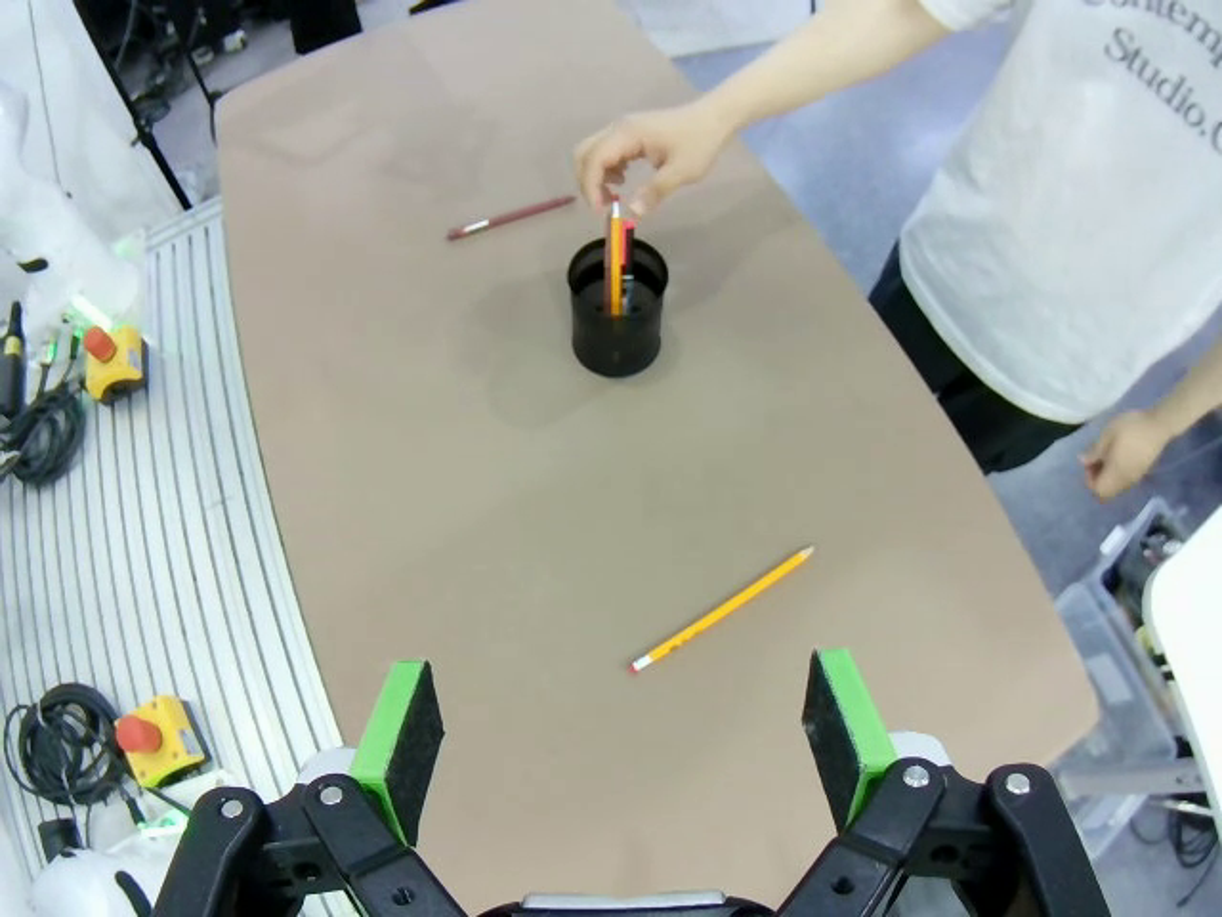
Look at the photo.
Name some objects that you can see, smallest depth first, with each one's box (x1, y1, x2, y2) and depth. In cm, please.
- yellow emergency stop box: [116, 695, 206, 787], 55.5 cm
- black pencil cup: [567, 239, 668, 378], 58.2 cm
- yellow emergency stop box: [84, 327, 147, 403], 73.0 cm
- clear plastic bin: [1052, 583, 1176, 860], 127.4 cm
- clear plastic bin: [1085, 497, 1190, 734], 132.6 cm

